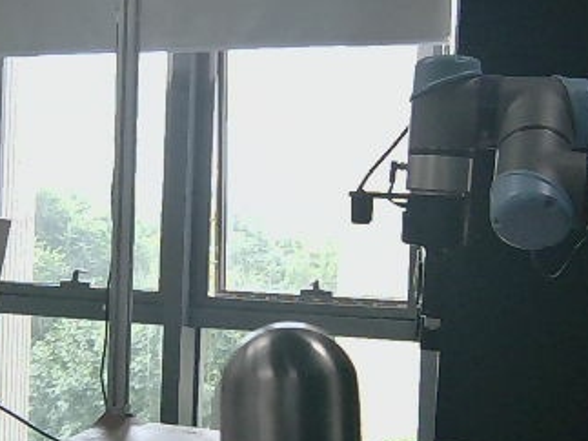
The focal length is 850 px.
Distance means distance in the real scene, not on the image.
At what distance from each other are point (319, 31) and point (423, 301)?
183.8cm

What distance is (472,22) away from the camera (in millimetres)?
2349

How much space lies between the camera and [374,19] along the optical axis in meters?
2.593

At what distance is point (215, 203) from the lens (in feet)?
9.565

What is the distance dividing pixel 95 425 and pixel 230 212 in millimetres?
1595

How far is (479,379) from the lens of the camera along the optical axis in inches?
88.33

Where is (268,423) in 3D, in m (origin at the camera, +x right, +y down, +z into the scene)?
(-0.004, 0.031, 0.128)

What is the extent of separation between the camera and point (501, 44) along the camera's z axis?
91.67 inches

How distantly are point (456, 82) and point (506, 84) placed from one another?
0.176 ft

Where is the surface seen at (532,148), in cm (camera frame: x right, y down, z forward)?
(23.4, -7.0, 85.5)

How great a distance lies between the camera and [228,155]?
2.937 m

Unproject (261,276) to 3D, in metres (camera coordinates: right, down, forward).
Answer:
(-0.114, 0.192, 2.922)

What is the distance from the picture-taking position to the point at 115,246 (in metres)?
1.469

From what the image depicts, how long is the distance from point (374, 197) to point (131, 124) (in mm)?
643

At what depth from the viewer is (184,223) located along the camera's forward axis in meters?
2.895

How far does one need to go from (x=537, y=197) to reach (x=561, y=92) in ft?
0.539

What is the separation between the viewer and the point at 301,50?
2.662 metres

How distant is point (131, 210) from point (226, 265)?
58.00 inches
